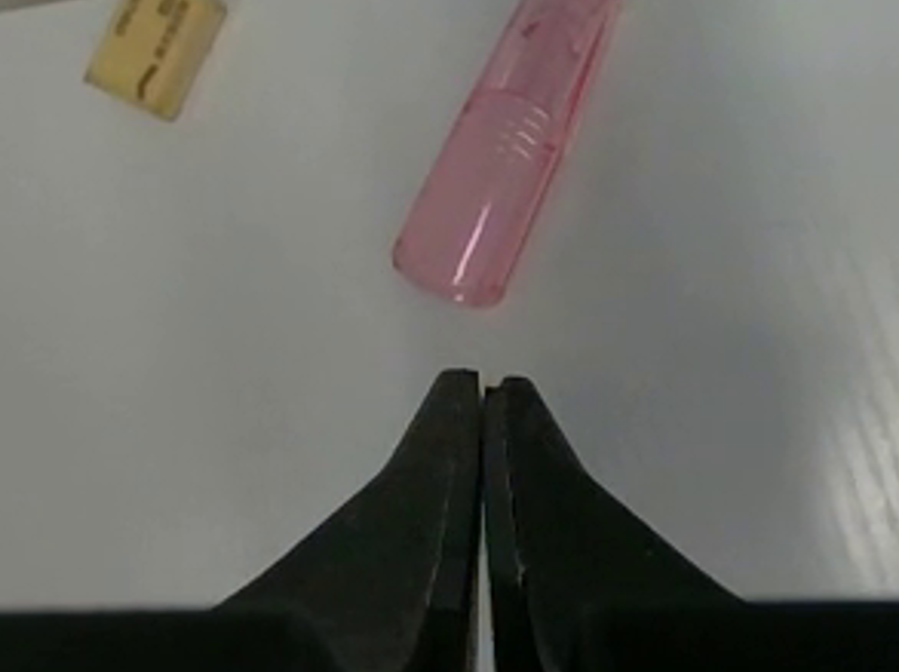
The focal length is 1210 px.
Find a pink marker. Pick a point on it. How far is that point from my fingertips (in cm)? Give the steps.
Where the fingertips would meet: at (478, 414), depth ≈ 14.9 cm
Pink marker: at (474, 210), depth ≈ 27.4 cm
Ahead = object depth − fingertip depth = 27.4 − 14.9 = 12.5 cm
Right of the fingertips ≈ -0.3 cm
Down from the fingertips ≈ -2.8 cm
Straight-line distance = √(ahead² + right² + down²) = √(12.5² + (-0.3)² + (-2.8)²) = 12.8 cm
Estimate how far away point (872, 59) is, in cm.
26.8
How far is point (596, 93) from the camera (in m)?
0.280
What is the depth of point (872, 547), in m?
0.256
